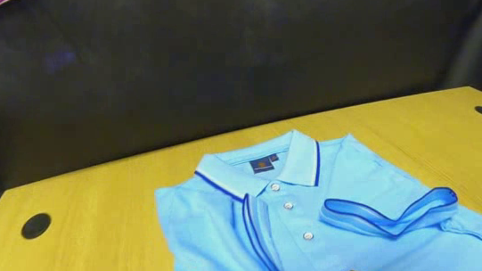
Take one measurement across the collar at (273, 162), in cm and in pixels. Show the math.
True span ~ 14.2 cm
Edge pixels: (199, 176), (319, 155)
Span in pixels = sqrt((319 - 199)**2 + (176 - 155)**2) = 122 px
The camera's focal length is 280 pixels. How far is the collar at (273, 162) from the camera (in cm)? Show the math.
Distance = focal length * true span / span in pixels = 280 * 14.2 / 122 = 32.6 cm
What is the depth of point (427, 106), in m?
0.47
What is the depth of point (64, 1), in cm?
23.7
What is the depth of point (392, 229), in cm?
23.0
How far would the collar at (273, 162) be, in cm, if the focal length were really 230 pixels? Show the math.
Distance = focal length * true span / span in pixels = 230 * 14.2 / 122 = 26.8 cm
